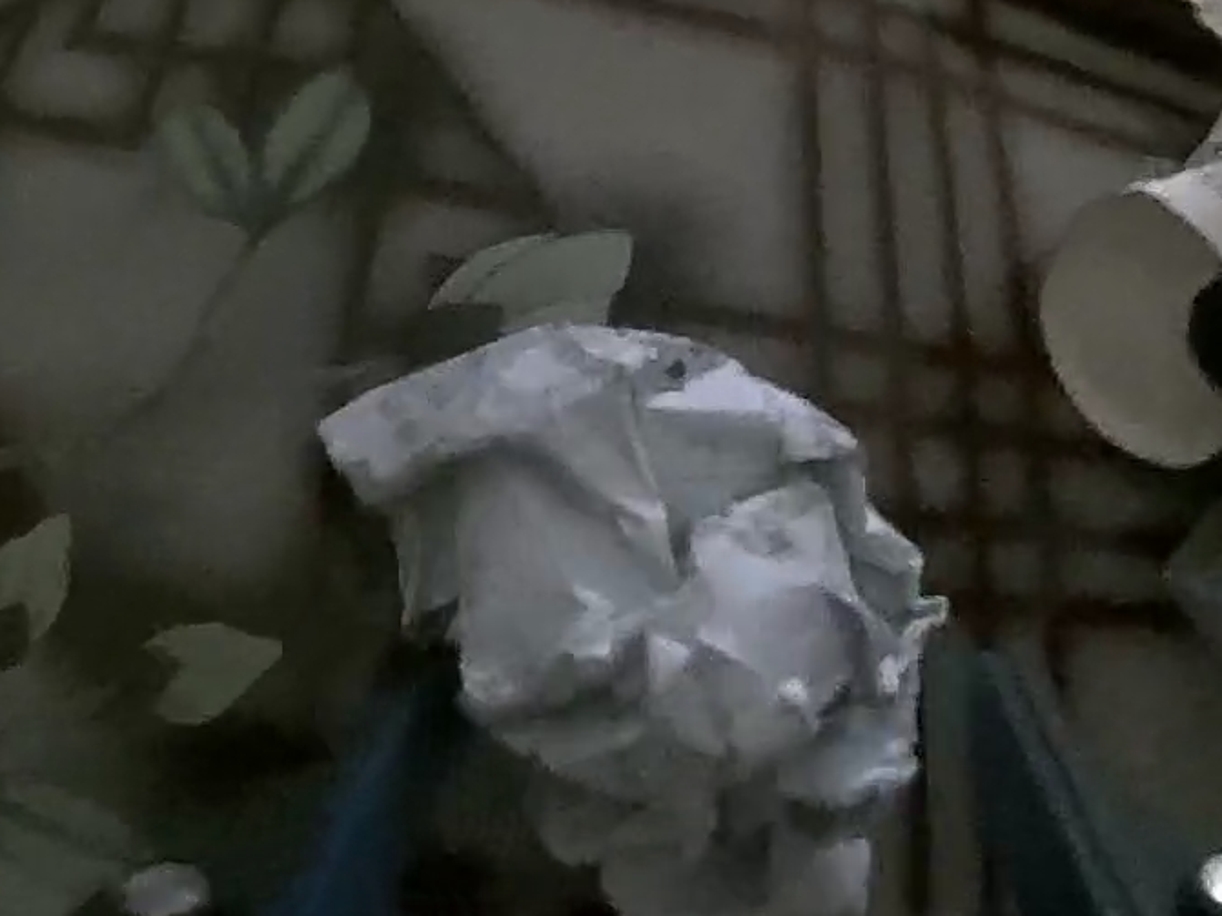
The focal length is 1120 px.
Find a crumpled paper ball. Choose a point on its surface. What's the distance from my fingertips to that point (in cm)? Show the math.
Where the fingertips would meet: pixel (708, 675), depth ≈ 13.1 cm
Crumpled paper ball: pixel (665, 623), depth ≈ 11.1 cm
Forward = object depth - fingertip depth = 11.1 - 13.1 = -2.0 cm
Right of the fingertips ≈ -0.4 cm
Down from the fingertips ≈ -1.1 cm
Straight-line distance = √(forward² + right² + down²) = √((-2.0)² + (-0.4)² + (-1.1)²) = 2.3 cm
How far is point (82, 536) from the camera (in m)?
0.137
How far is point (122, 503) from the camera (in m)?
0.141
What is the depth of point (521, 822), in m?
0.144
